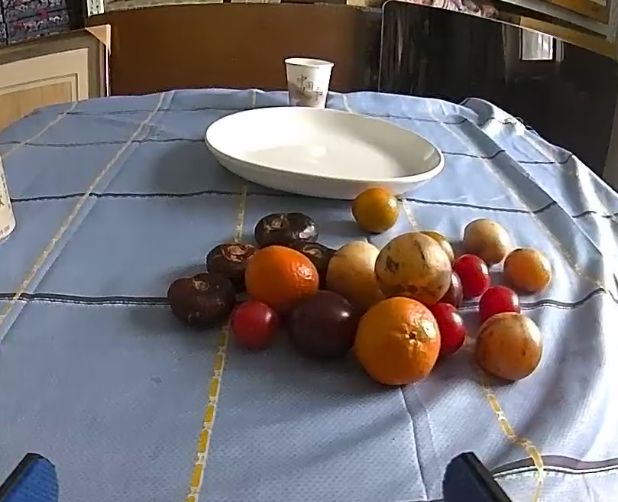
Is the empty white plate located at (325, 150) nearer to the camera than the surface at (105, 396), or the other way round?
surface at (105, 396)
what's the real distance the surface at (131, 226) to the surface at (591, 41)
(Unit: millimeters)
1855
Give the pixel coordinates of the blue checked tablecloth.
(119, 406)
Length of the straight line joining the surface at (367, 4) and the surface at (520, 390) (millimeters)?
1540
